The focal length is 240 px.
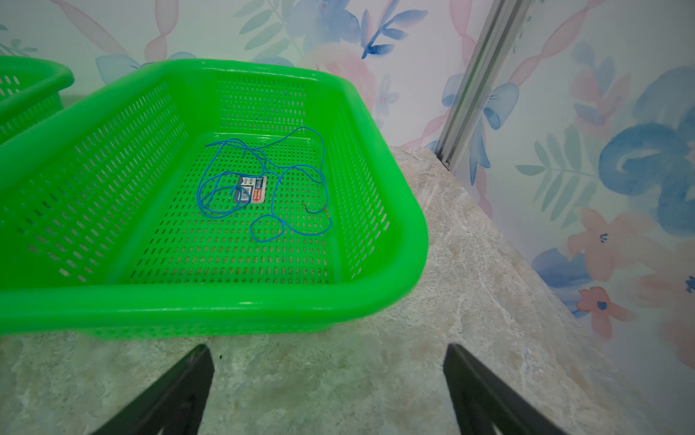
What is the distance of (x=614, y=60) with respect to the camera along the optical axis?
23.7 cm

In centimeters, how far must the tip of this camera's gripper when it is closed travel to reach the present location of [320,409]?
9.7

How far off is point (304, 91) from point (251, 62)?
92mm

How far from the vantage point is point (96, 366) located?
163mm

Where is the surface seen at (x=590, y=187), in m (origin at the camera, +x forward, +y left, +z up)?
(0.254, -0.270, 0.029)

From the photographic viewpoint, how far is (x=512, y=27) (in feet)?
1.125

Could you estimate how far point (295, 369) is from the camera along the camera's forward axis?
178 millimetres

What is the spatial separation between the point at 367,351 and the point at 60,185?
0.256 m

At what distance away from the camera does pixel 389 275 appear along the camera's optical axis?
0.128 metres

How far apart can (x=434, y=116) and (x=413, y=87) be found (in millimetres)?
72

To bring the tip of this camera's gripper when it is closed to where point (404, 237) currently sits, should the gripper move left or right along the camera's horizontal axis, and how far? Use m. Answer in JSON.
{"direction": "right", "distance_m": 0.044}

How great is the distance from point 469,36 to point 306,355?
478mm

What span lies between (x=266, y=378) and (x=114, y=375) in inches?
3.90

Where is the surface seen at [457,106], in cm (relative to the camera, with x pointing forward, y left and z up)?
(42.9, -22.2, 18.2)

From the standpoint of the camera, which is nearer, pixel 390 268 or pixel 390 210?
pixel 390 268

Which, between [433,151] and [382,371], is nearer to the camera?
[382,371]

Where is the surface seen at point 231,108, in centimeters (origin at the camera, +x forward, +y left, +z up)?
(37.5, 15.5, 15.6)

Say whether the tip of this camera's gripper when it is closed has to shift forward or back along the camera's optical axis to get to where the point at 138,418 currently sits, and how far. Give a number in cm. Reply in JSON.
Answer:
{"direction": "back", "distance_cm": 3.3}

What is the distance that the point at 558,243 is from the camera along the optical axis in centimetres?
28.3

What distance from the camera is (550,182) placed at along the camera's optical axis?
0.963ft

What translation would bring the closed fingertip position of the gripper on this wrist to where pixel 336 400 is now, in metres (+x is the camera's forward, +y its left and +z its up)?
(0.073, -0.003, -0.067)

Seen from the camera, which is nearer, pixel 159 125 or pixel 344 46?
pixel 159 125

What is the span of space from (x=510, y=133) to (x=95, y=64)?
23.72 inches

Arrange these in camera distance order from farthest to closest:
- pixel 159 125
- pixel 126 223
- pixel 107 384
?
pixel 159 125 → pixel 126 223 → pixel 107 384

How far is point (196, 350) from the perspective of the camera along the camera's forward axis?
0.300 ft

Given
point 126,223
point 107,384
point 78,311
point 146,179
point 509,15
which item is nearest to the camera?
point 78,311

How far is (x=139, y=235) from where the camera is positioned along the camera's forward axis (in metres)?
0.236
